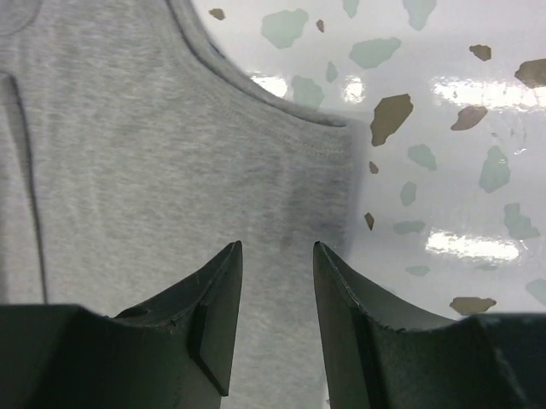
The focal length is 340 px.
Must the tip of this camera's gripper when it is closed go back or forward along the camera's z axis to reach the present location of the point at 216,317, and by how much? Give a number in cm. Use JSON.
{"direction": "back", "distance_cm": 6.0}

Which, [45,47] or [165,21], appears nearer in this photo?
[165,21]

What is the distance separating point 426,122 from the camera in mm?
146

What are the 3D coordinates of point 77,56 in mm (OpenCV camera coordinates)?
(-114, -86, 187)

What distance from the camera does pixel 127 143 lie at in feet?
0.639

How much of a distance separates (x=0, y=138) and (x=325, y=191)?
224 millimetres

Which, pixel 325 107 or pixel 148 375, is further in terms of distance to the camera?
pixel 325 107

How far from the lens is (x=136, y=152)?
195 millimetres

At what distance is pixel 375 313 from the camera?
75mm

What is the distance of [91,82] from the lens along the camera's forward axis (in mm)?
189

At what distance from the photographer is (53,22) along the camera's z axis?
0.184m

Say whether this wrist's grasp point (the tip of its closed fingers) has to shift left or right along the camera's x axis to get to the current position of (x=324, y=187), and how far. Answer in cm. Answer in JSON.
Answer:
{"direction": "right", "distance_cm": 2.4}

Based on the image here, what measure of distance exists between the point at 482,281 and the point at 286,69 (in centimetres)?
13.7

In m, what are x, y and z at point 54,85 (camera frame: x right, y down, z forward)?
(-0.135, -0.074, 0.198)

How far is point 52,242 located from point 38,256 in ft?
0.073

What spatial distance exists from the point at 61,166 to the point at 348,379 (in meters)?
0.222

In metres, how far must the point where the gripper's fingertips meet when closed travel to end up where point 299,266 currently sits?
0.041

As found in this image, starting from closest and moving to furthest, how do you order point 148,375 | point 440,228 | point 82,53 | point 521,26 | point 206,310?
point 148,375 < point 206,310 < point 521,26 < point 440,228 < point 82,53

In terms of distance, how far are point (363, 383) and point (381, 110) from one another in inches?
4.75

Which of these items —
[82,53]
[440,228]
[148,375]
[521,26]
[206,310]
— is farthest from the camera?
[82,53]

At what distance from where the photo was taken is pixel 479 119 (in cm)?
14.0

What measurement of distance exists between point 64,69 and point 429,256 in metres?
0.225

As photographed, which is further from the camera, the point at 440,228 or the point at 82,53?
the point at 82,53

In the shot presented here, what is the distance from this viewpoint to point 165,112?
0.181 meters

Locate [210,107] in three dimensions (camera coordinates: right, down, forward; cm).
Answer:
(-3.6, -5.3, 17.2)

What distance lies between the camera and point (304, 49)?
15.1 centimetres

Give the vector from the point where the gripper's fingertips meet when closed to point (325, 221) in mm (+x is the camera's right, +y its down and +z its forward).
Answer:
(25, -12, 24)
